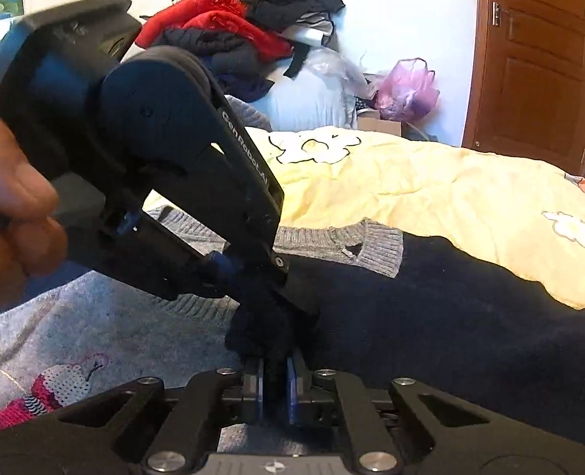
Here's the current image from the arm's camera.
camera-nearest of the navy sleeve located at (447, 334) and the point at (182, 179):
point at (182, 179)
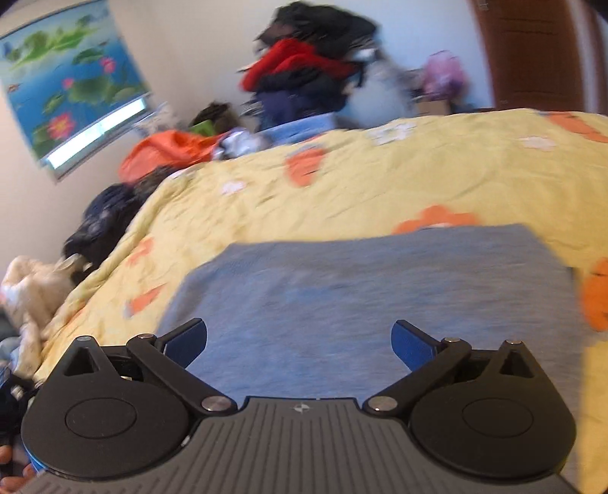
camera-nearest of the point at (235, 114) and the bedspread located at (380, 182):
bedspread located at (380, 182)
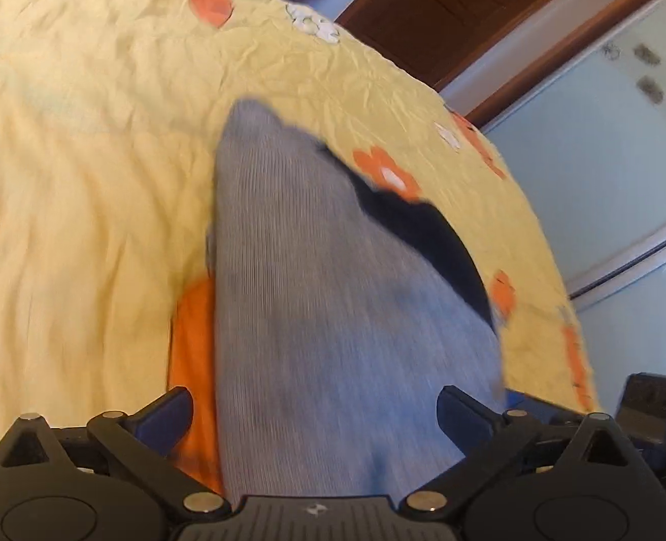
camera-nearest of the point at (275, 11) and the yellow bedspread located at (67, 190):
yellow bedspread located at (67, 190)
